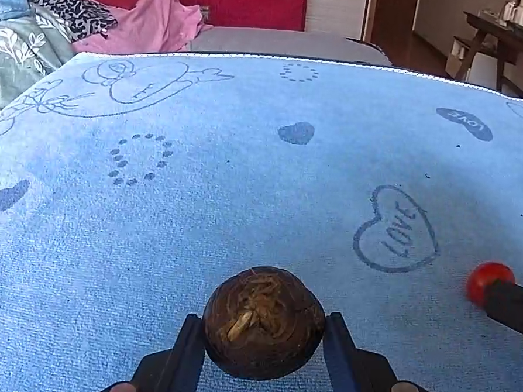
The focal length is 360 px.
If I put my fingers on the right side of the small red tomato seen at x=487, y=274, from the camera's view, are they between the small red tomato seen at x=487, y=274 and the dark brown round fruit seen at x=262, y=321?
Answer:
no
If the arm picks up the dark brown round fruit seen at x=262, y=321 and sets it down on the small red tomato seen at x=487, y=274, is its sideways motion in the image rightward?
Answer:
yes
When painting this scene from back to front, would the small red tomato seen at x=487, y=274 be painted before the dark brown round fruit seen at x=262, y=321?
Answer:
yes
